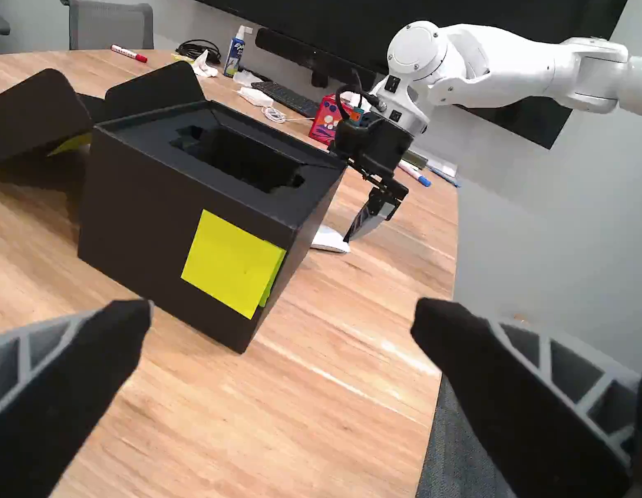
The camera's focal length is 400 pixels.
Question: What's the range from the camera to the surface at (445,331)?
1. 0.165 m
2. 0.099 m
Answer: 2

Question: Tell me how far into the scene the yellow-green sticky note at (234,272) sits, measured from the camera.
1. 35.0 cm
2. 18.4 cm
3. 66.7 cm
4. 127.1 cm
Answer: 1

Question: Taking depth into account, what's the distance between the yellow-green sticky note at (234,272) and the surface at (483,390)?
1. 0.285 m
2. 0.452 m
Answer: 1

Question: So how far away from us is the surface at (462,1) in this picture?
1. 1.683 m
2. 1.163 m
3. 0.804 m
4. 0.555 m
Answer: 2

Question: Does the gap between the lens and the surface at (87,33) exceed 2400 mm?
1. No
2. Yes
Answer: 1

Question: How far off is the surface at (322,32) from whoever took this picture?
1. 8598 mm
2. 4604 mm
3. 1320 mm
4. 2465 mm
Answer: 3

